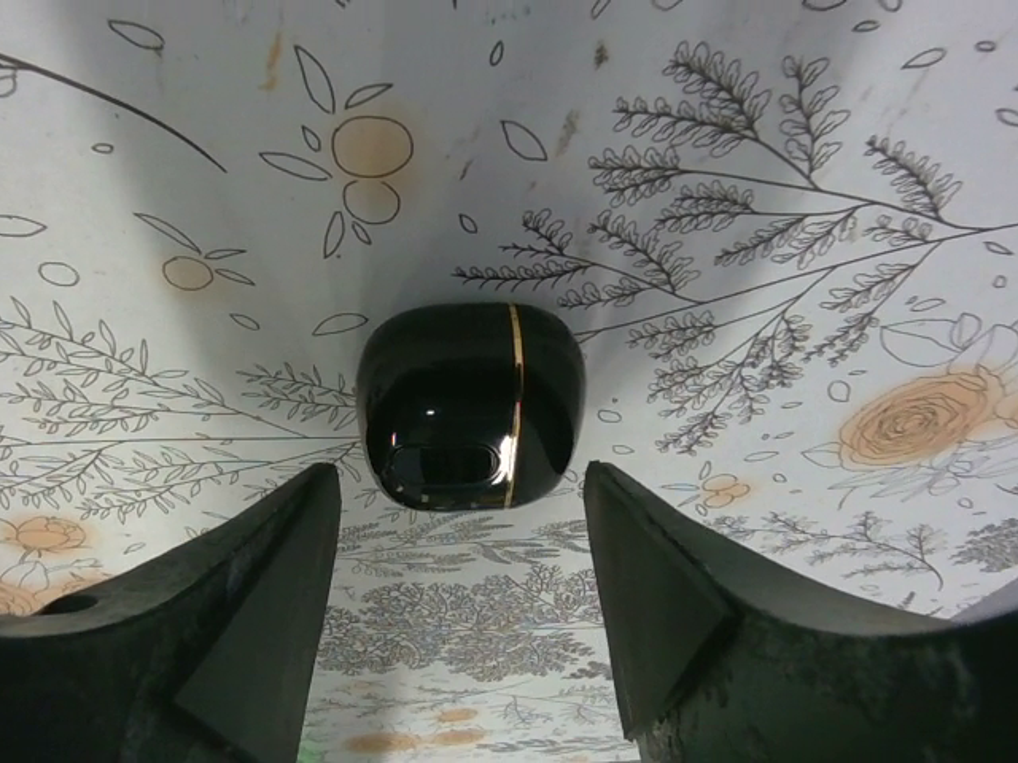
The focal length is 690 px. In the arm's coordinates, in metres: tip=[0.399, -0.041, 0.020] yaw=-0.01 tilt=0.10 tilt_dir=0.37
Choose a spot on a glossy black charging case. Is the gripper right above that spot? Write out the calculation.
Glossy black charging case: pixel (470, 382)
Spot straight below the gripper: (460, 473)
Error right in the picture ≈ 0.002 m
Error up in the picture ≈ 0.032 m
Picture right, in the arm's axes = (cos(yaw), sin(yaw)) = (cos(-0.01), sin(-0.01)) = (1.000, -0.010)
Picture up, in the arm's axes = (-sin(yaw), cos(yaw)) = (0.010, 1.000)
Move = error right × picture right + error up × picture up = 0.002 × (1.000, -0.010) + 0.032 × (0.010, 1.000) = (0.002, 0.032) m
Goal = tip + move = (0.399, -0.041) + (0.002, 0.032) = (0.401, -0.009) m
Distance to move = √(0.002² + 0.032²) = 0.032 m
Lined up (within 0.02 m)? 0.032 ≥ 0.02, so no
